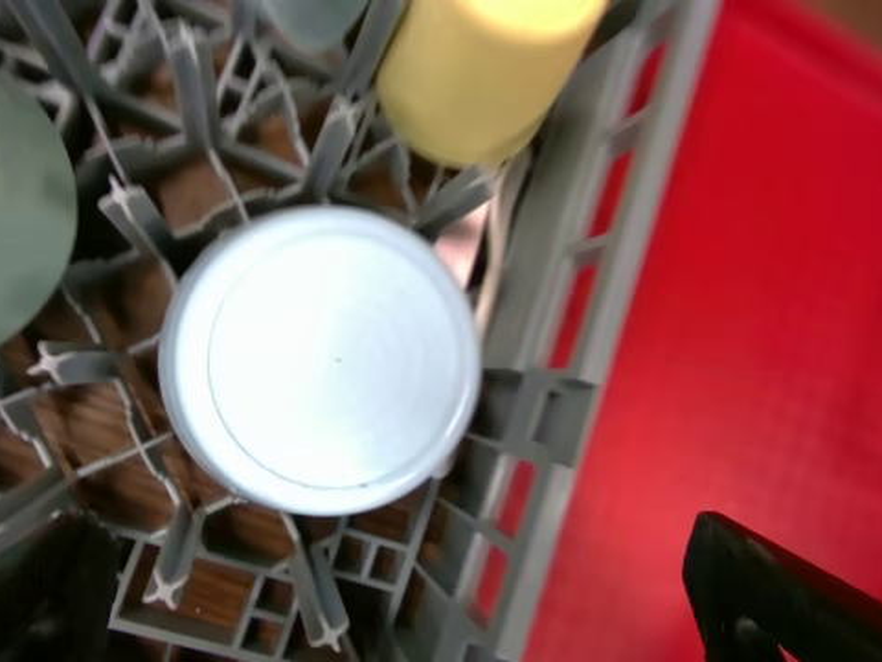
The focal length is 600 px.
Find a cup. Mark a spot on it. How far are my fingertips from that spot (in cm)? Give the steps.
Where the fingertips would meet: at (395, 543), depth ≈ 9.5 cm
Cup: at (484, 67), depth ≈ 19.9 cm
Forward = object depth - fingertip depth = 19.9 - 9.5 = 10.4 cm
Right of the fingertips ≈ 2.9 cm
Down from the fingertips ≈ -12.2 cm
Distance = √(forward² + right² + down²) = √(10.4² + 2.9² + (-12.2)²) = 16.3 cm
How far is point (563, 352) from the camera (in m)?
0.234
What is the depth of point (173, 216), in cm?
26.6
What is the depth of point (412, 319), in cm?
19.4
